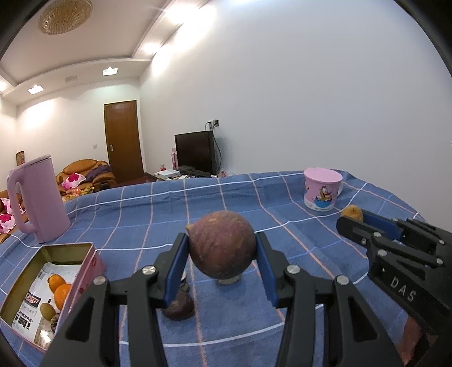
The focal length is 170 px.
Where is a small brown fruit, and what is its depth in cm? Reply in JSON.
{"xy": [353, 212], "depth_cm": 12.4}
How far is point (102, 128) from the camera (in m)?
3.209
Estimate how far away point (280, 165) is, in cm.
124.6
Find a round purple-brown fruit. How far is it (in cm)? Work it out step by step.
Location: (222, 240)
Edges: (189, 250), (255, 240)
Apparent span = √((255 - 189)² + (250 - 240)²) = 67 px
Physical span ≈ 4.2 cm
Depth = focal length × physical span / apparent span = 170 × 4.2 / 67 = 10.7 cm
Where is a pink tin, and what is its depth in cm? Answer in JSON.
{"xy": [322, 182], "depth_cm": 33.7}
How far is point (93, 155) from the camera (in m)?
3.190
